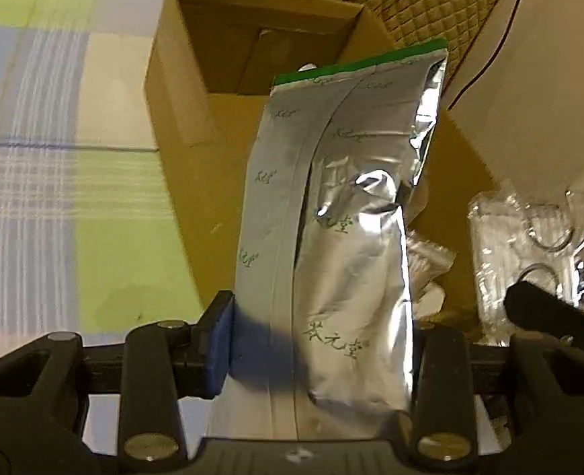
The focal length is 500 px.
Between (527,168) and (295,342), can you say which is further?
(527,168)

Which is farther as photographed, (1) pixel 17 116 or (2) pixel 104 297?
(1) pixel 17 116

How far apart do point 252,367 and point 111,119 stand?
385 millimetres

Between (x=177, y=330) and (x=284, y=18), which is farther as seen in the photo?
(x=284, y=18)

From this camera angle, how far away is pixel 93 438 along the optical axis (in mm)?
288

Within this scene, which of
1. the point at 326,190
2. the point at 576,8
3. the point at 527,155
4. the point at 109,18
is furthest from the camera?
the point at 527,155

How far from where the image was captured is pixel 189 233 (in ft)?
1.24

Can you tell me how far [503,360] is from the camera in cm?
9.6

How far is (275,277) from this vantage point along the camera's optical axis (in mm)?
129

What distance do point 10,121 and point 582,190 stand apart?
44.7 cm

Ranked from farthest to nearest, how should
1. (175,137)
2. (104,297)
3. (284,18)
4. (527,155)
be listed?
(527,155) → (284,18) → (175,137) → (104,297)

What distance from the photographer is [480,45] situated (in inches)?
37.87

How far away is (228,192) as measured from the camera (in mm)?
291

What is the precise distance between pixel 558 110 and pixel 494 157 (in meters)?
0.18

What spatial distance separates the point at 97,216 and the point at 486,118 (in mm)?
851

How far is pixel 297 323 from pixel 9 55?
0.47 meters

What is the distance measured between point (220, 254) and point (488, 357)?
23.7 centimetres

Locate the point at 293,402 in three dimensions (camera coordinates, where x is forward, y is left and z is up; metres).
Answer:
(0.118, 0.000, -0.040)

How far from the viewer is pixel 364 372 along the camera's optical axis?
111 mm

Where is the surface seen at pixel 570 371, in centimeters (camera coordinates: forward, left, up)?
(8.4, -5.3, -2.7)

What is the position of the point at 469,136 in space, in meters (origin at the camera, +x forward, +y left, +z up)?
(1.022, -0.384, 0.213)

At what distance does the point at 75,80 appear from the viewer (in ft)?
1.49

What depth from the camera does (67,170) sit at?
0.40 meters
